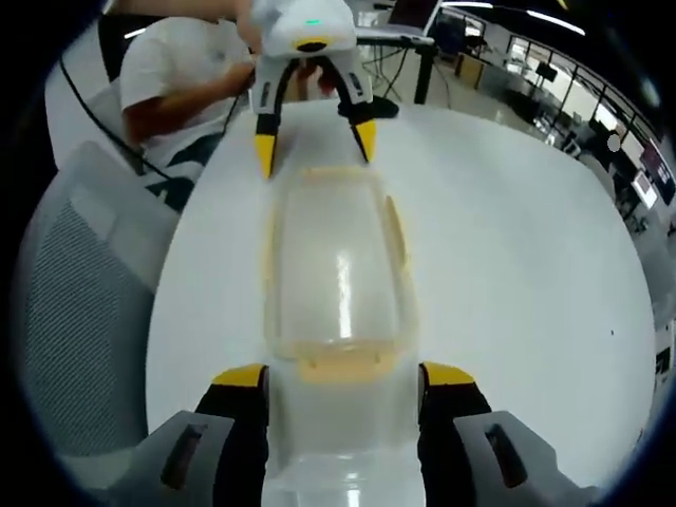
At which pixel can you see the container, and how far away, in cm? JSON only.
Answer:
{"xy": [336, 269], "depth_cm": 17.8}

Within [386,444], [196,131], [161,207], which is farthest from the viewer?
[196,131]

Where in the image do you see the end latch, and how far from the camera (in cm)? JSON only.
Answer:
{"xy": [340, 364], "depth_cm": 14.3}

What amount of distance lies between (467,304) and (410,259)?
64mm

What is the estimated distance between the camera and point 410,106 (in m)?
0.355

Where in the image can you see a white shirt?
(174, 74)

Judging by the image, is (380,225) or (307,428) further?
(380,225)

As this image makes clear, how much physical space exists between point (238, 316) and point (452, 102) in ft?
11.044

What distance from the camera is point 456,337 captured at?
151 mm

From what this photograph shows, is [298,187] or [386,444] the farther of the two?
[298,187]

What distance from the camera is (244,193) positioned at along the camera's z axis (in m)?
0.222

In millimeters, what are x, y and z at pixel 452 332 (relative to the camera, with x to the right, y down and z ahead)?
(87, 56, 153)

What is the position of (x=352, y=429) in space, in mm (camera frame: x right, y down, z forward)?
(7, 116, 121)

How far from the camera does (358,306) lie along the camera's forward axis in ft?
0.539

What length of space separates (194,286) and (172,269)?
1.57 inches

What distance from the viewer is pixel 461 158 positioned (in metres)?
0.266

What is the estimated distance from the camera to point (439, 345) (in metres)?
0.149

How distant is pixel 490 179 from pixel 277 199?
11.12 inches

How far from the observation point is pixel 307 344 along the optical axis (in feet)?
0.491

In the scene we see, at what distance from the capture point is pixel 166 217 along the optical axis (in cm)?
20.3

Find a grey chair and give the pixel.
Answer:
(74, 306)
